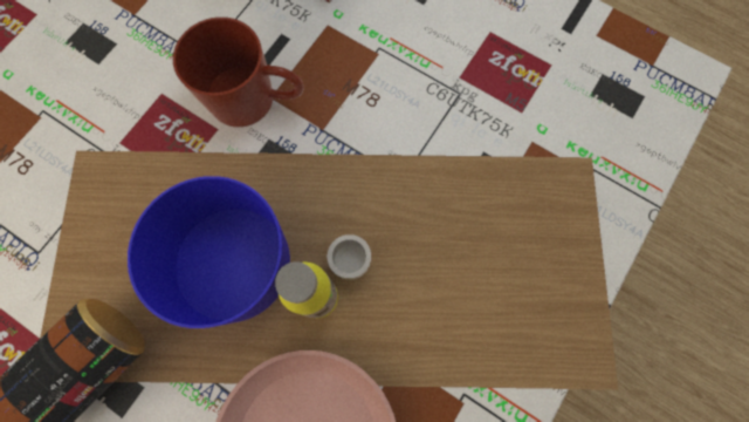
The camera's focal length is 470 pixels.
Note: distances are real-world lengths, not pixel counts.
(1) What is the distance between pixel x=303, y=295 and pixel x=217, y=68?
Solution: 12.5 inches
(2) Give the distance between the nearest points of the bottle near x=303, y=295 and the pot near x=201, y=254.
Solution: 0.3 inches
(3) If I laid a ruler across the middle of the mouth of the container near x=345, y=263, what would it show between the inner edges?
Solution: 1.3 inches
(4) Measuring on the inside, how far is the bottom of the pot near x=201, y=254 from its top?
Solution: 3.2 inches
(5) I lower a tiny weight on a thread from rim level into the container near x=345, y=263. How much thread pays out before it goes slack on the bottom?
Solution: 0.8 inches
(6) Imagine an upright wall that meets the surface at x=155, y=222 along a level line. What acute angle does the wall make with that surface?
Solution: 5 deg
